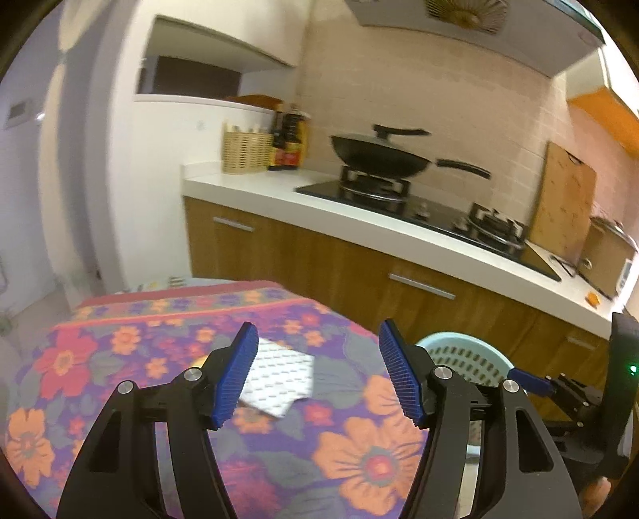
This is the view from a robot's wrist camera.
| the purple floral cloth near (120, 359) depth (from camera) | 22 centimeters |
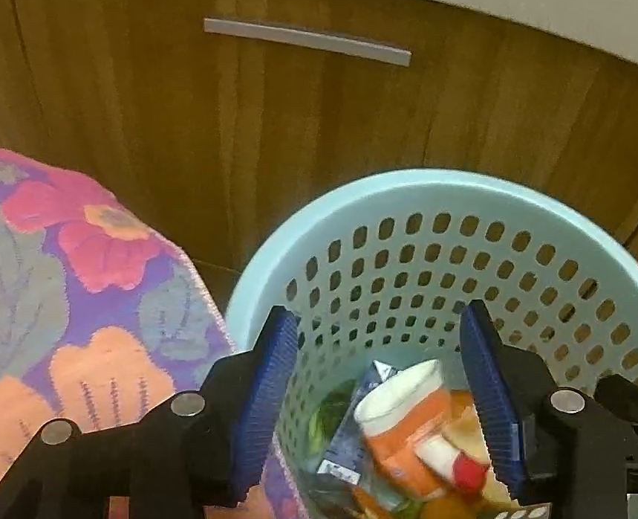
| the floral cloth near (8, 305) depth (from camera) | 15 centimeters |
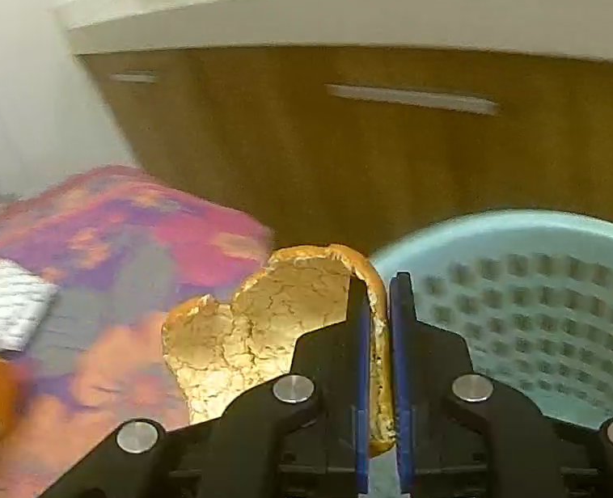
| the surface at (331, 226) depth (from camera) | 58 centimeters |
